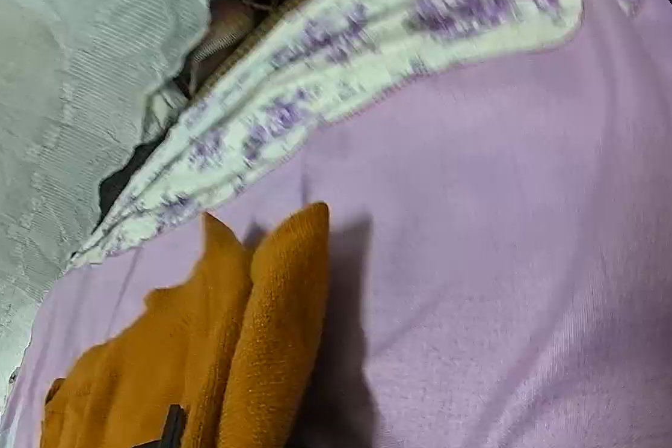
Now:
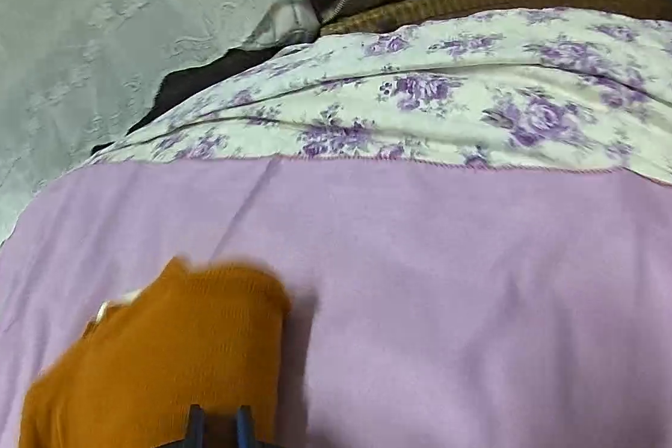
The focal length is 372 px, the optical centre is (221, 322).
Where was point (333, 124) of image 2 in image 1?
[169, 201]
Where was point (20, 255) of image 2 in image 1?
[34, 357]
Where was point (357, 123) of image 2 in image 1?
[177, 196]
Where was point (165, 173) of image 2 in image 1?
[100, 270]
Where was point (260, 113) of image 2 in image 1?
[137, 207]
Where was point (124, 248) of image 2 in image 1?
[80, 334]
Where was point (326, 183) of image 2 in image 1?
[158, 252]
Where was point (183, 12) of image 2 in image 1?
[88, 131]
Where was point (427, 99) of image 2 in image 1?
[209, 155]
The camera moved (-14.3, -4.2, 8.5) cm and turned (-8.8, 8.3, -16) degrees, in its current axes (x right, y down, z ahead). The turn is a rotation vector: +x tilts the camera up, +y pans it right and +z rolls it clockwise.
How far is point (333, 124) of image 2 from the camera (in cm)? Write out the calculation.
Same point in image 1: (169, 201)
Lens distortion: too large to triangulate
Depth ~ 24.0 cm
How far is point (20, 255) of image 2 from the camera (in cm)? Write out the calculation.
Same point in image 1: (34, 357)
Lens distortion: too large to triangulate
Depth ~ 56.2 cm
